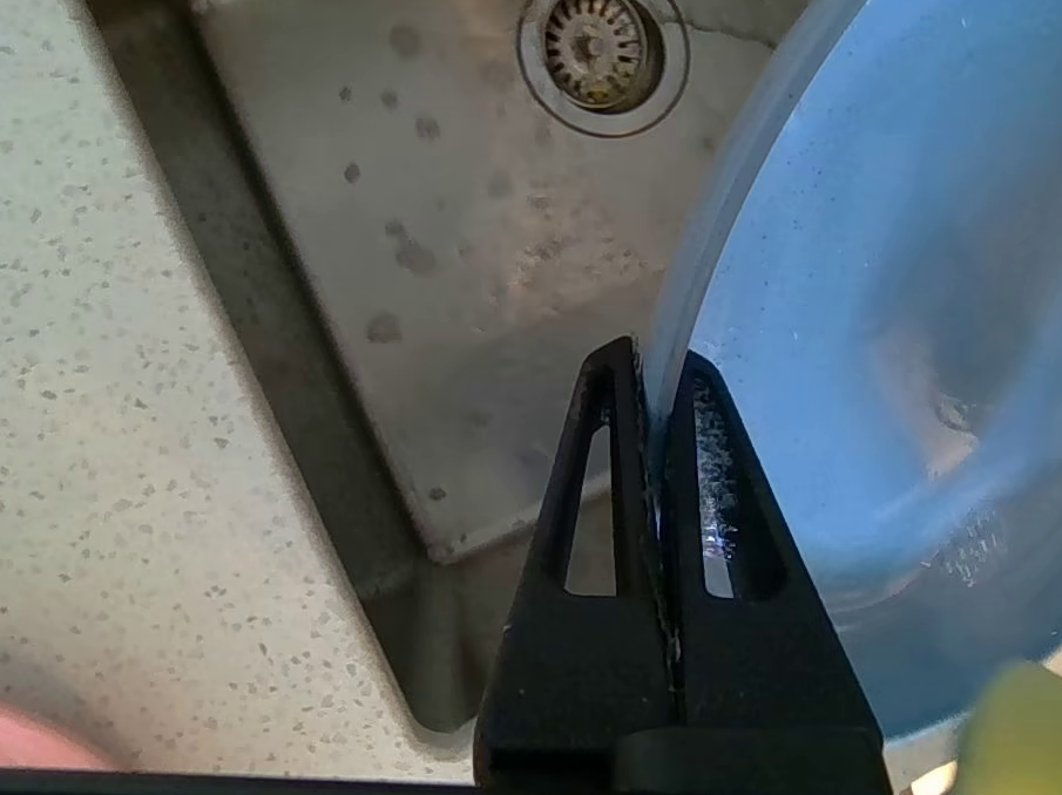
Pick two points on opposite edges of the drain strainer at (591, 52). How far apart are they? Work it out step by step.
Physical span ≈ 11.9 cm
Edge pixels: (519, 52), (687, 52)
Apparent span = 687 − 519 = 168 px
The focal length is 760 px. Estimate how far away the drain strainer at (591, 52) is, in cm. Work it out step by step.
Depth = focal length × physical span / apparent span = 760 × 11.9 / 168 = 53.8 cm
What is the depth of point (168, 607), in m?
0.257
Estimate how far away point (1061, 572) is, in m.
0.205
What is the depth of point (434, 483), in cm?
48.5
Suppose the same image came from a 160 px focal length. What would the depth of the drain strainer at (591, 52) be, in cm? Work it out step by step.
Depth = focal length × physical span / apparent span = 160 × 11.9 / 168 = 11.3 cm
